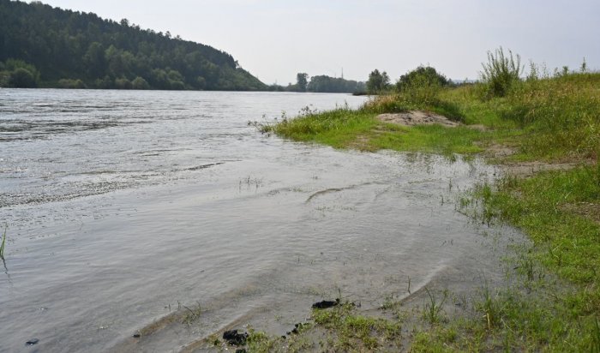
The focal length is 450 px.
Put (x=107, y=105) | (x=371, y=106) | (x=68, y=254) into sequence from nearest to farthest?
(x=68, y=254), (x=371, y=106), (x=107, y=105)

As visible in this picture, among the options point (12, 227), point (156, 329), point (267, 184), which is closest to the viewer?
point (156, 329)

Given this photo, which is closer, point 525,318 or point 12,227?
point 525,318

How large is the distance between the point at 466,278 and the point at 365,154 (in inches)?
435

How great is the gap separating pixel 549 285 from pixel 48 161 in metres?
14.1

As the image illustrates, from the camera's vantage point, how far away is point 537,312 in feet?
15.7

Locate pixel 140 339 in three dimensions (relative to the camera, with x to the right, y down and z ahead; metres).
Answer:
(-1.59, 1.62, 4.44)

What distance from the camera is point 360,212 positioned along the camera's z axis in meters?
9.16

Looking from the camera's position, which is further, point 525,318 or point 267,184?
point 267,184

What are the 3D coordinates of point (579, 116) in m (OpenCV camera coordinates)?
(10.37, -2.24, 16.58)

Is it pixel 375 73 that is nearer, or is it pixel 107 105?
pixel 107 105

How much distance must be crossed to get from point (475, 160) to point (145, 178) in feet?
34.4

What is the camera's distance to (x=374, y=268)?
621 centimetres

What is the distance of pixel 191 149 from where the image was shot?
18156 millimetres

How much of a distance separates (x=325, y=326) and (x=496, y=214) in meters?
5.47

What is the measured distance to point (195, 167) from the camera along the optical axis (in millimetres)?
14219

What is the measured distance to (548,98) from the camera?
22.4 metres

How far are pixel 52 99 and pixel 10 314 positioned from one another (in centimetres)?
5585

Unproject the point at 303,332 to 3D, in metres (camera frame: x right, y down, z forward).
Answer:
(0.04, 1.58, 4.53)

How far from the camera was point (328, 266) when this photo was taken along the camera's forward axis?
630 centimetres

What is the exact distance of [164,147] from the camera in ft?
60.0

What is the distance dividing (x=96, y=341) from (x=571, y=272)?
572 cm

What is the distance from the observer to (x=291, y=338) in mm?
4426
